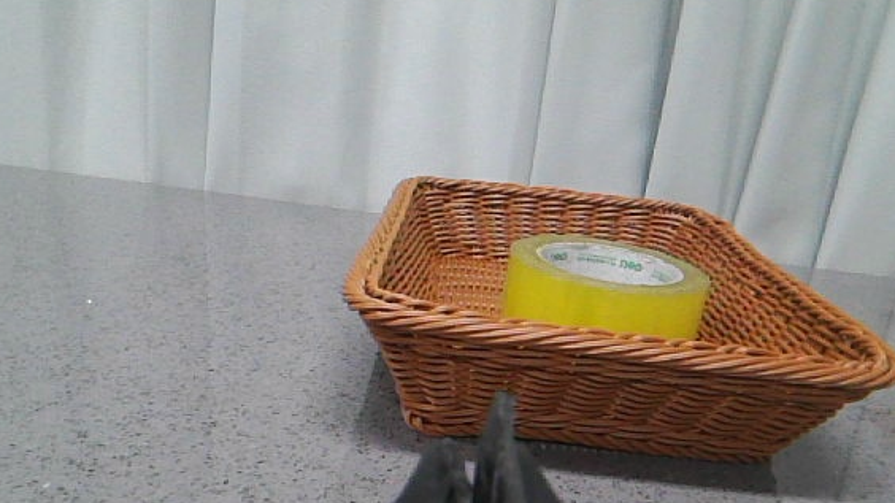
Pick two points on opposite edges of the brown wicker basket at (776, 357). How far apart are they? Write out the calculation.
Actual size: about 23.5 cm
Edges: (347, 298), (887, 346)
Size in pixels = sqrt((887 - 347)^2 + (346 - 298)^2) = 542 px
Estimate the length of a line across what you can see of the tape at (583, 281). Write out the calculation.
Actual size: about 10.4 cm
Edges: (508, 272), (706, 297)
Size in pixels = sqrt((706 - 508)^2 + (297 - 272)^2) = 200 px
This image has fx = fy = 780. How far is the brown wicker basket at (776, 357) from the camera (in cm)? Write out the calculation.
Distance from the camera = focal length * actual size / size in pixels = 780 * 23.5 / 542 = 33.8 cm
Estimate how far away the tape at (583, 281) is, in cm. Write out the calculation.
Distance from the camera = focal length * actual size / size in pixels = 780 * 10.4 / 200 = 40.6 cm
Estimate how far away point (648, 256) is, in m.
0.460
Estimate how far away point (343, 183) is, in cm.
77.3
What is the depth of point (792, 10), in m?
0.718
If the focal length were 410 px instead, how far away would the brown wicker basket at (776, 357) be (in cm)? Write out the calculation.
Distance from the camera = focal length * actual size / size in pixels = 410 * 23.5 / 542 = 17.8 cm
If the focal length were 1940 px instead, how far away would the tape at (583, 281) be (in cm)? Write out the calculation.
Distance from the camera = focal length * actual size / size in pixels = 1940 * 10.4 / 200 = 100.9 cm
